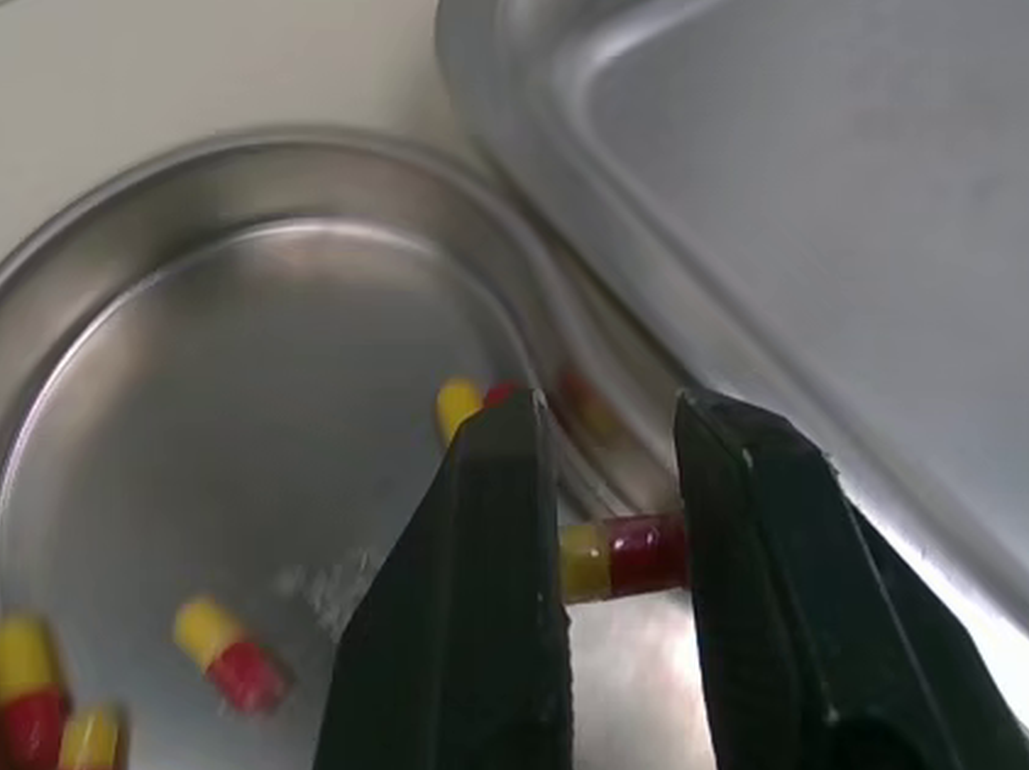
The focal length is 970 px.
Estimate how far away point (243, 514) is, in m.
0.147
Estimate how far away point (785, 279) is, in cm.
17.4
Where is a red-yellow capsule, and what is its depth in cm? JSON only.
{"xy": [211, 634], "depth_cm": 13.8}
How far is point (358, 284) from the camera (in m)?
0.162
